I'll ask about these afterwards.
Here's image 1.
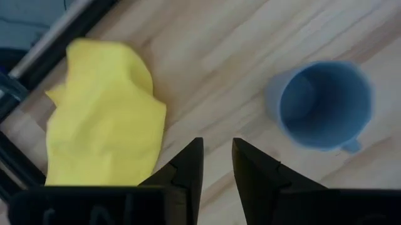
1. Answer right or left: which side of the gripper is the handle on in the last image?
Right.
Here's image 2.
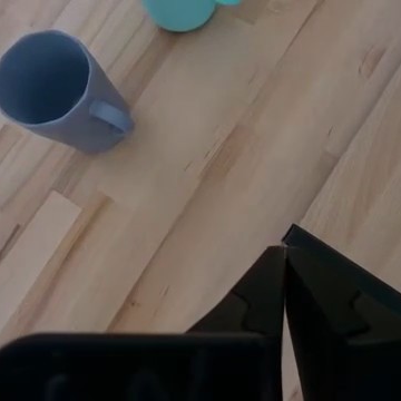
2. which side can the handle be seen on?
Left.
